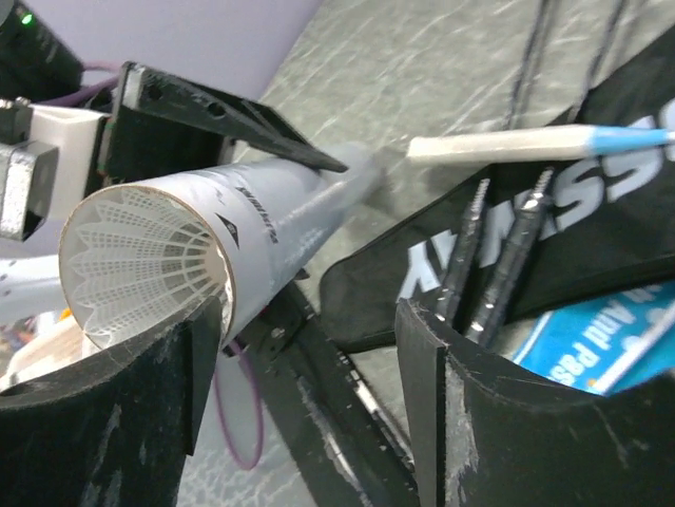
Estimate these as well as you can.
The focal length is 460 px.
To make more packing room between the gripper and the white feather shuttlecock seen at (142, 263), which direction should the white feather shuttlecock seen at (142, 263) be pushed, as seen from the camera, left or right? left
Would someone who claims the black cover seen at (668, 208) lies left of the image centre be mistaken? yes
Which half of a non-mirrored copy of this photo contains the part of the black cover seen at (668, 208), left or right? right
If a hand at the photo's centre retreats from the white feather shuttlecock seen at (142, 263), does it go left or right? right
